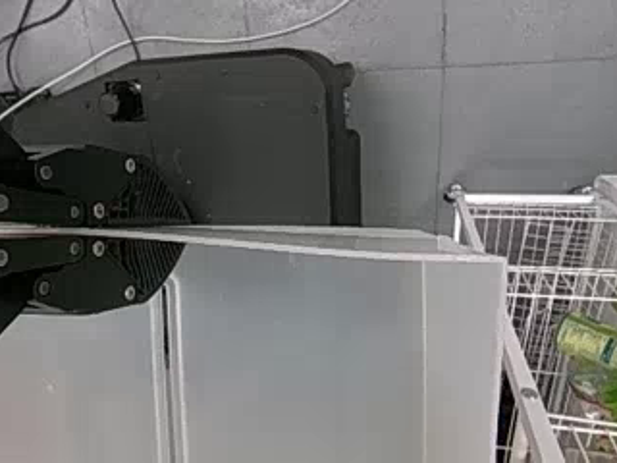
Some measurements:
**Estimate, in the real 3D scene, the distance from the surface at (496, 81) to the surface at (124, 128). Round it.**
~71 cm

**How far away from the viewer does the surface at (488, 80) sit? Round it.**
~83 cm

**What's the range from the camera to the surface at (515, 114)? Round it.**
~84 cm

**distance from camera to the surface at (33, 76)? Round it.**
~107 cm

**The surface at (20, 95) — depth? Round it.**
~110 cm

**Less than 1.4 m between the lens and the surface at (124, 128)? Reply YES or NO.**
YES

